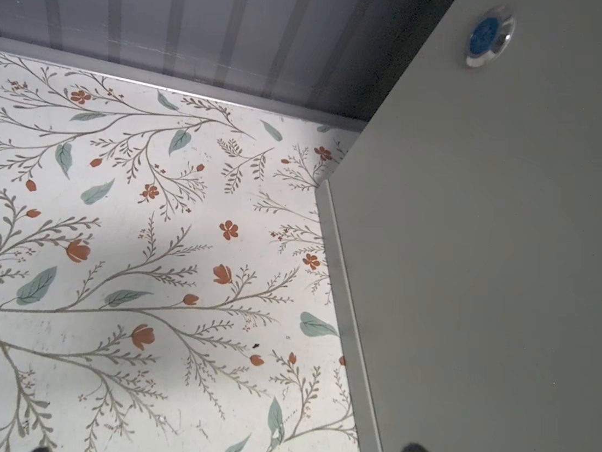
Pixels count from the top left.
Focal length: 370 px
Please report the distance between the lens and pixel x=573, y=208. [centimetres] 17.2 centimetres
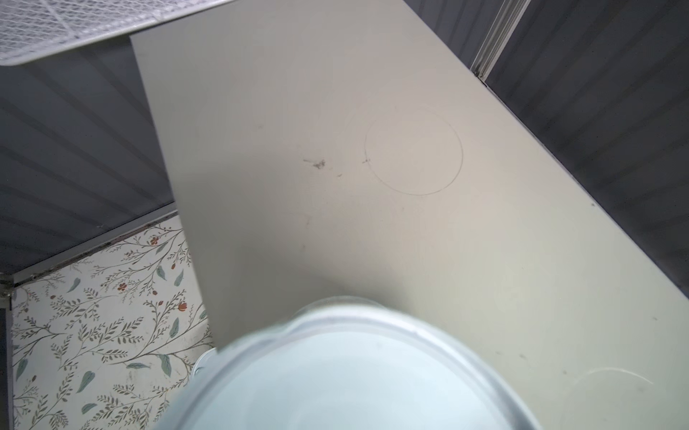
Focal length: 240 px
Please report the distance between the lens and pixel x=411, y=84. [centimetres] 16.8 centimetres
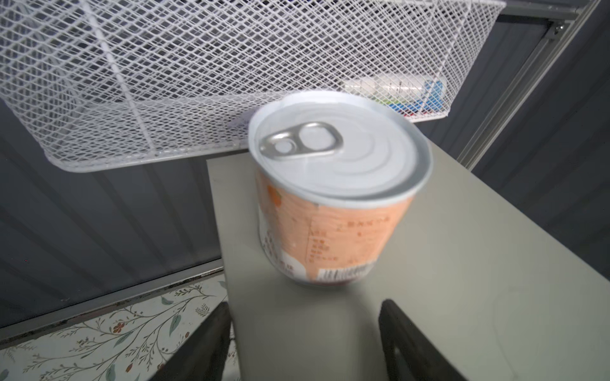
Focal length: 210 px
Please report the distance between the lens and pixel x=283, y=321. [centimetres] 9.8 centimetres
